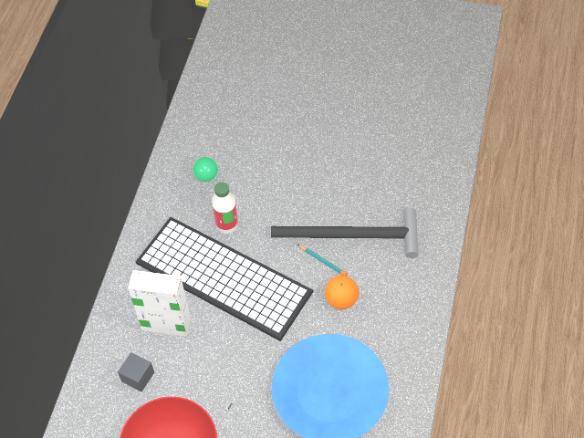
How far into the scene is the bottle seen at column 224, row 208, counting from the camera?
2.07m
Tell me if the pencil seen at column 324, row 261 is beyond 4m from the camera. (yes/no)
No
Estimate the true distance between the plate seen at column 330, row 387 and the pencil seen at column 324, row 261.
0.28m
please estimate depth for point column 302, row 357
1.98m
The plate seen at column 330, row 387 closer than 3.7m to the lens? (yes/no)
Yes
